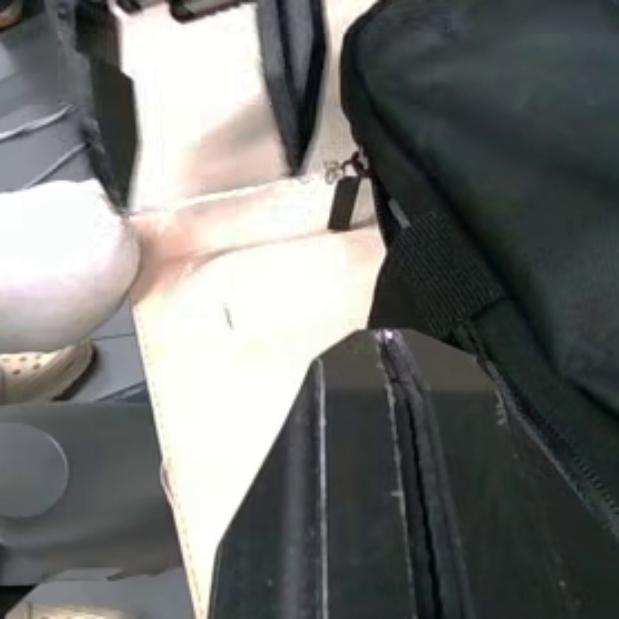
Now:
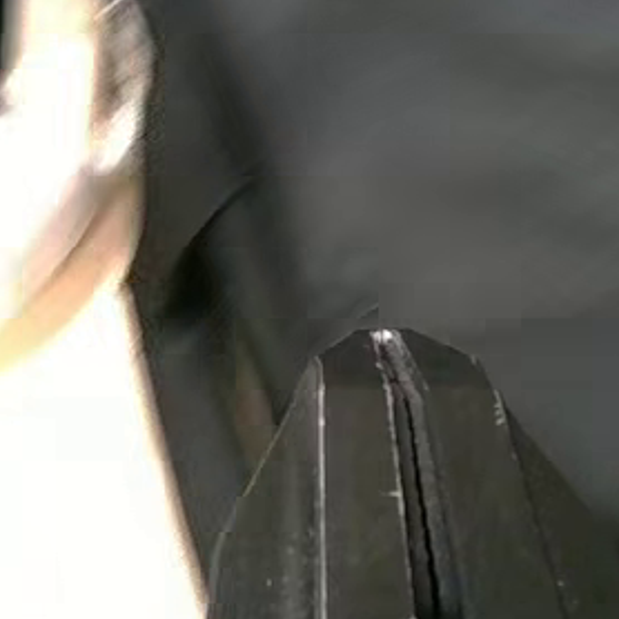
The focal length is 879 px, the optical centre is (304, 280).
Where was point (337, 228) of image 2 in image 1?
[581, 326]
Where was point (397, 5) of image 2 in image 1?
[600, 183]
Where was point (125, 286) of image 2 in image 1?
hidden
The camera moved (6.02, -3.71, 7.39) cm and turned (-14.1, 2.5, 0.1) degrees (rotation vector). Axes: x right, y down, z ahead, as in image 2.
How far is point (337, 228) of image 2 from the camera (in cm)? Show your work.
In image 1: (581, 326)
Lens distortion: small
Without the rotation = (581, 326) rotated by (14.1, -2.5, -0.1) degrees = (544, 108)
Parallax in x = 544 - 337 = 207 px
Pixels from centre = 544 - 304 = 240 px
Depth = (focal length * move right - pixels from centre * move ahead) / parallax = (879 * 6.02 - 240 * 7.39) / 207 = (5291.58 - 1773.6) / 207 = 3517.98 / 207 = 17.0 cm
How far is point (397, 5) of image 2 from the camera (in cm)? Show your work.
In image 1: (600, 183)
Lens distortion: small
Without the rotation = (600, 183) rotated by (14.1, -2.5, -0.1) degrees = (574, -44)
Parallax in x = 574 - 397 = 177 px
Pixels from centre = 574 - 304 = 270 px
Depth = (focal length * move right - pixels from centre * move ahead) / parallax = (879 * 6.02 - 270 * 7.39) / 177 = (5291.58 - 1995.3) / 177 = 3296.28 / 177 = 18.6 cm
